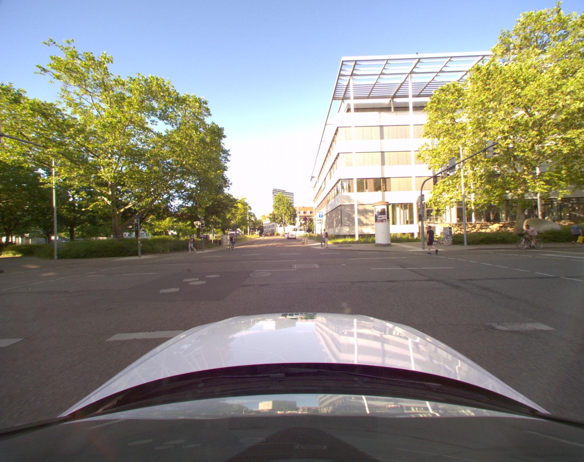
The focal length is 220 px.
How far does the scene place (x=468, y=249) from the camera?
16666 mm

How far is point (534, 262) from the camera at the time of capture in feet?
29.8

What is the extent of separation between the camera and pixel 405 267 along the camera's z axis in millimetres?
8905

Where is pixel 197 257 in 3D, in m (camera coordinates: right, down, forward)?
(-7.24, 2.02, 16.08)

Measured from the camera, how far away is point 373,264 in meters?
9.68

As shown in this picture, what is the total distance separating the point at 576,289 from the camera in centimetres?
523

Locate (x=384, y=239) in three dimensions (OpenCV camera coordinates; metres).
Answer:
(8.24, 0.94, 20.25)

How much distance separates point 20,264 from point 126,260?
8008mm

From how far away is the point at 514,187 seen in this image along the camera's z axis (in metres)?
20.0

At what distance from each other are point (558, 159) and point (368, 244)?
2039cm

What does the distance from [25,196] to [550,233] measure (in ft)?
169

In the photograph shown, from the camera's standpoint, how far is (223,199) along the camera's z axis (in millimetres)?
28985

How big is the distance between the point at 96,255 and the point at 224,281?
18.5 meters

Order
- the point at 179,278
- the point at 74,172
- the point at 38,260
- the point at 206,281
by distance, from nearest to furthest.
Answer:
the point at 206,281 < the point at 179,278 < the point at 74,172 < the point at 38,260

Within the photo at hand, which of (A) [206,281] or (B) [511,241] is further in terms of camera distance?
(B) [511,241]

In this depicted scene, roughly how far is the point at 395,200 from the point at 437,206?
32.7 feet

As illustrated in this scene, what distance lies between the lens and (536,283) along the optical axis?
5.87 meters

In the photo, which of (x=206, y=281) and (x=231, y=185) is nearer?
(x=206, y=281)

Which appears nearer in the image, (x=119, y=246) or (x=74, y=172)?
(x=74, y=172)

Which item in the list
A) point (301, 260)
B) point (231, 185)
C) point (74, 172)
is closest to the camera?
point (301, 260)

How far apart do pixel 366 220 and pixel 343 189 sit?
24.2 feet

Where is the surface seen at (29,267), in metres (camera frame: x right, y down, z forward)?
(-17.34, 2.43, 14.20)

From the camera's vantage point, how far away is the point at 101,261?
1671 cm
